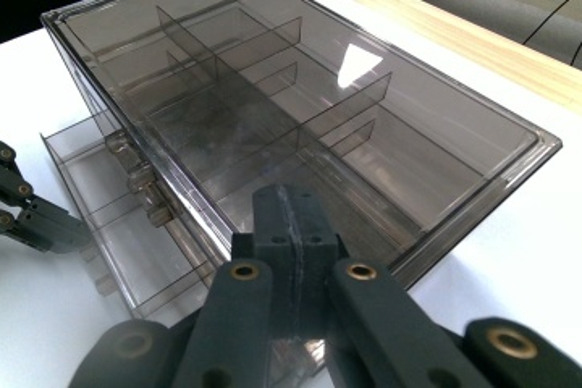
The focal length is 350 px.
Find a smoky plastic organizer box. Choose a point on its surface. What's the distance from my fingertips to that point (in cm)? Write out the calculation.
Where the fingertips would meet: at (277, 214), depth ≈ 11.2 cm
Smoky plastic organizer box: at (359, 65), depth ≈ 20.3 cm
Forward = object depth - fingertip depth = 20.3 - 11.2 = 9.1 cm
Right of the fingertips ≈ 5.5 cm
Down from the fingertips ≈ -8.1 cm
Total distance = sqrt(forward^2 + right^2 + down^2) = sqrt(9.1^2 + 5.5^2 + (-8.1)^2) = 13.4 cm
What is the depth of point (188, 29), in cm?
23.8
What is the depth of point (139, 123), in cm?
15.1
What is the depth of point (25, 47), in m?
0.37
